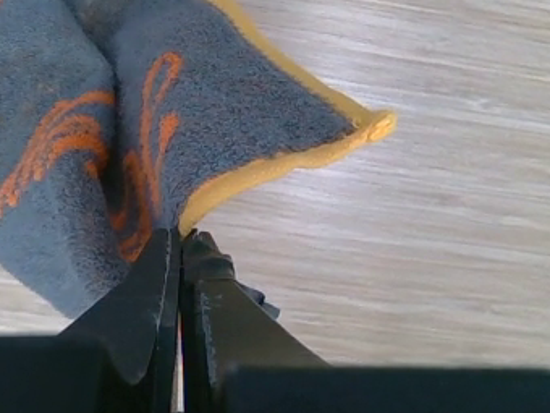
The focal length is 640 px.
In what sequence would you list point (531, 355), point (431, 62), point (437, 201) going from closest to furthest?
point (431, 62), point (437, 201), point (531, 355)

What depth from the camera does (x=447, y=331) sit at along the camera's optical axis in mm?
326

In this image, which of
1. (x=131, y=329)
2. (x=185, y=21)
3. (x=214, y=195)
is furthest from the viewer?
(x=185, y=21)

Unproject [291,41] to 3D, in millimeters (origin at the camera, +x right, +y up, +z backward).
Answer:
(7, 70, -268)

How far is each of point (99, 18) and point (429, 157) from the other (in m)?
0.16

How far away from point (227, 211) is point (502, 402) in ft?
0.83

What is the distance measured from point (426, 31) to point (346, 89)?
4.2 cm

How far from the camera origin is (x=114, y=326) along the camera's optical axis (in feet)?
0.29

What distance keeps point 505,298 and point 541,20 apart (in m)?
0.13

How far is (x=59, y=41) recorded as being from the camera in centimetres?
23.5

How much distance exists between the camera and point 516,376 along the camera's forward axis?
0.04 meters

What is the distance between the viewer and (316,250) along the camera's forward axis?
300 millimetres

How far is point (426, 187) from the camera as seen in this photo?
30.0 centimetres

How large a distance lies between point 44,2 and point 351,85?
13.3 centimetres

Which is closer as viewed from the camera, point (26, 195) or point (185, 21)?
point (26, 195)

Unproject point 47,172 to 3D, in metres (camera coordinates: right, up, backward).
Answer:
(-0.077, 0.011, -0.208)

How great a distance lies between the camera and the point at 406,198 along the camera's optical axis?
30.0 centimetres

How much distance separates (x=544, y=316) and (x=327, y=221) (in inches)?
4.83

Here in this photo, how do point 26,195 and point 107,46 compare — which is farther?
point 107,46

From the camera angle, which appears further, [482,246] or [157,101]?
[482,246]

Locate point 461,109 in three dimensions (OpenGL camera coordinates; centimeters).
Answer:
(8.2, 4.4, -29.1)

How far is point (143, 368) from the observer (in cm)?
7.0

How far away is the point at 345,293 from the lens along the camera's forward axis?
12.20 inches
